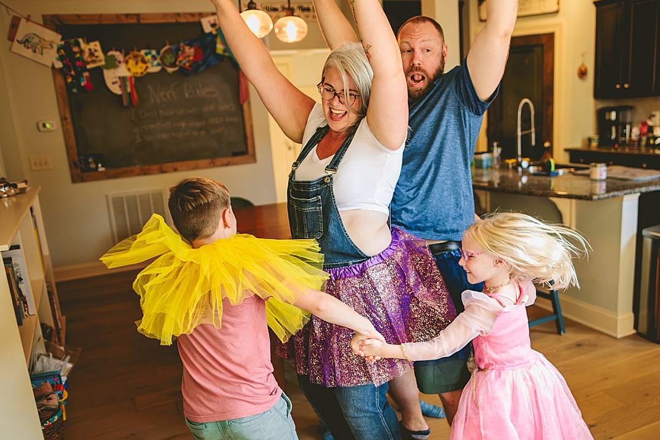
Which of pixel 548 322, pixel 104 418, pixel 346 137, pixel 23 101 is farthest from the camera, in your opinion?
pixel 23 101

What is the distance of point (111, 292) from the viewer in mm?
4829

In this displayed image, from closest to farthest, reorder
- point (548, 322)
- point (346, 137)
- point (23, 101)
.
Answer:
point (346, 137) < point (548, 322) < point (23, 101)

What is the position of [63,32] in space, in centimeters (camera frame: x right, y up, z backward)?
(-236, 166, -527)

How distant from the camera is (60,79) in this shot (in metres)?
5.30

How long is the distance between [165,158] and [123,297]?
5.26 feet

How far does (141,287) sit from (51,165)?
4533mm

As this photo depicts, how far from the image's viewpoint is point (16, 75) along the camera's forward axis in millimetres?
5212

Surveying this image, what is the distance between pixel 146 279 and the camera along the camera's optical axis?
1.65 m

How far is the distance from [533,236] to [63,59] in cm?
503

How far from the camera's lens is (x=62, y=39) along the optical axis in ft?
17.3

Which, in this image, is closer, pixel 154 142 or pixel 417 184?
pixel 417 184

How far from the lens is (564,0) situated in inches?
218

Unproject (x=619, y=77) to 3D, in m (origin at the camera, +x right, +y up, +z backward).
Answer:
(2.88, 1.42, -5.43)

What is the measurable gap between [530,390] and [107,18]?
5.17 metres

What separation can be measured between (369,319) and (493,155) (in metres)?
3.12

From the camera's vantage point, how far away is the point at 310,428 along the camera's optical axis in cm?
246

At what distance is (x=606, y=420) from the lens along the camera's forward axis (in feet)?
7.30

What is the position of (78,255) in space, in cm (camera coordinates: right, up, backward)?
(-237, -35, -552)

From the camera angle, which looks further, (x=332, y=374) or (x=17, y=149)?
(x=17, y=149)

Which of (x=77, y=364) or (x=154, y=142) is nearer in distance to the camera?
(x=77, y=364)

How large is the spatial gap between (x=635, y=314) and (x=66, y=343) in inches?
137

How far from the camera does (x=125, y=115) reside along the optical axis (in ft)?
18.0
